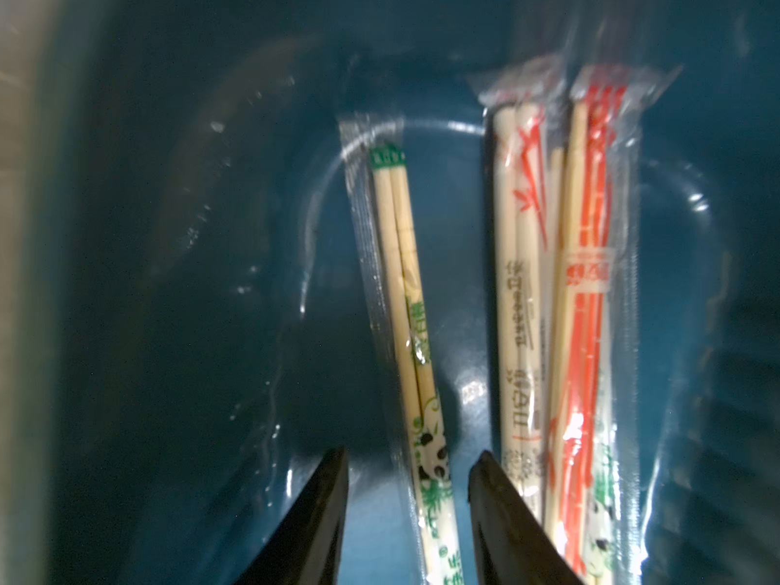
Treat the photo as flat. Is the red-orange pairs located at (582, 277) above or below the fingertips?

Above.

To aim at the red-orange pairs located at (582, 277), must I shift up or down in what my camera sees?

Up.

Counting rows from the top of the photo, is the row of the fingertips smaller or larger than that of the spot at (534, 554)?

Smaller.

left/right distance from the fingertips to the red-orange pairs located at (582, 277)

5.0cm right.

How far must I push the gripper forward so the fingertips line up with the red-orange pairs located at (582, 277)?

2.0cm.

